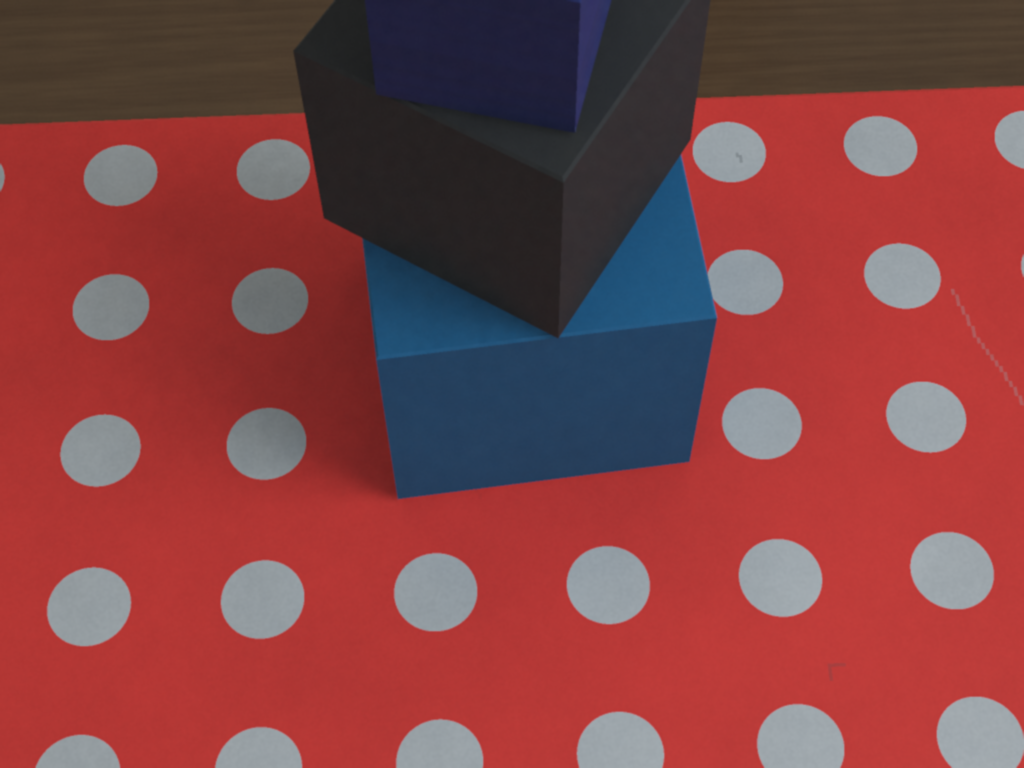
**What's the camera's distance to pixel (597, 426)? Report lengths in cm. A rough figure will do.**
32 cm

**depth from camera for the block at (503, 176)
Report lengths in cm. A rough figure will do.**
25 cm

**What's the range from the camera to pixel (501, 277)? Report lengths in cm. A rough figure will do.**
28 cm

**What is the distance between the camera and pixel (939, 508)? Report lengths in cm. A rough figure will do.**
33 cm

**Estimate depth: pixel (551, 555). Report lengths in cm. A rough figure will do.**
33 cm

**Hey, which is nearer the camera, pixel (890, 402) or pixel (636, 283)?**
pixel (636, 283)

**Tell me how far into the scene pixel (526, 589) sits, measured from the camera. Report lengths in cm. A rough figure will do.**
32 cm

